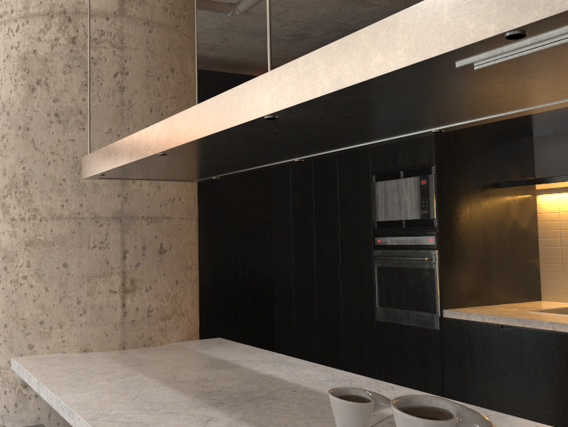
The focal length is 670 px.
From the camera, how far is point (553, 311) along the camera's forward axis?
4.49 m

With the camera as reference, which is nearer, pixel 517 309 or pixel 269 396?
pixel 269 396

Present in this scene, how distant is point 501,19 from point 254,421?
1.29 metres

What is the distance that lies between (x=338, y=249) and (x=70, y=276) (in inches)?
114

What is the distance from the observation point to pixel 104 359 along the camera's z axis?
110 inches

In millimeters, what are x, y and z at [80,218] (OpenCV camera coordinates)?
(-921, 24, 3010)

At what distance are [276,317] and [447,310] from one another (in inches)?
86.4

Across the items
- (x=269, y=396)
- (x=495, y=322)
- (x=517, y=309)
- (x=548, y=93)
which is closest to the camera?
(x=548, y=93)

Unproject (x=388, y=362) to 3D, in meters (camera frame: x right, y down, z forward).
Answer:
(0.76, 1.09, 4.98)

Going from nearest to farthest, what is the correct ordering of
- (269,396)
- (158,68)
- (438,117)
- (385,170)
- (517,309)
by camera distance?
(438,117), (269,396), (158,68), (517,309), (385,170)

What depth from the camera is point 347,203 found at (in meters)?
5.40

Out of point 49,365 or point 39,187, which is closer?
point 49,365

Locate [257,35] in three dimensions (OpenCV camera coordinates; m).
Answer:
(-0.23, -1.50, 5.62)

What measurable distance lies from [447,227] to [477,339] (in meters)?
0.77

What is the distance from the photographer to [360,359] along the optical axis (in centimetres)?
526

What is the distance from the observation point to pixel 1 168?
313 cm

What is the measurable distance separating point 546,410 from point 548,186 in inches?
64.7

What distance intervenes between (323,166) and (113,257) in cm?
293

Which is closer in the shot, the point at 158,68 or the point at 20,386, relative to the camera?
the point at 20,386

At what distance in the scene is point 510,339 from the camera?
405 cm

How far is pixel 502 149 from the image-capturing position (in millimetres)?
4930

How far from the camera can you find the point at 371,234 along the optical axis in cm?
515

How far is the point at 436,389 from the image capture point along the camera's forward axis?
15.0 feet
